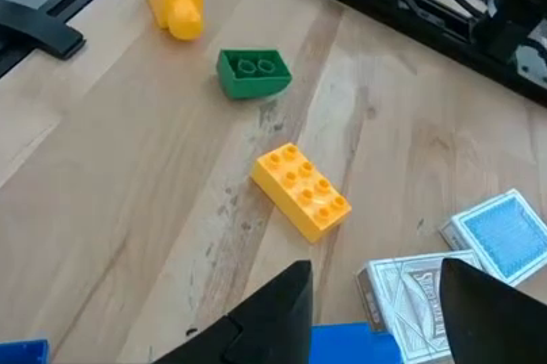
[request] Trading the positions of the blue card at pixel [509, 237] and the blue brick at pixel [351, 359], which of them, the blue brick at pixel [351, 359] or the blue card at pixel [509, 237], moves to the right?
[reply] the blue brick
[request] Taking horizontal pixel position as a number rising toward the right, does the blue card at pixel [509, 237] score higher than the patterned white card at pixel [409, 299]?
[reply] yes
[request] If the blue card at pixel [509, 237] were picked up and set down right beside the blue brick at pixel [351, 359], would it have moved mostly toward the camera or away from the camera?
[reply] toward the camera
[request] Sorting the patterned white card at pixel [409, 299] and the blue brick at pixel [351, 359] by pixel row counted from the top, largest first, which ends up first in the list: the blue brick at pixel [351, 359] or the patterned white card at pixel [409, 299]?
[reply] the blue brick
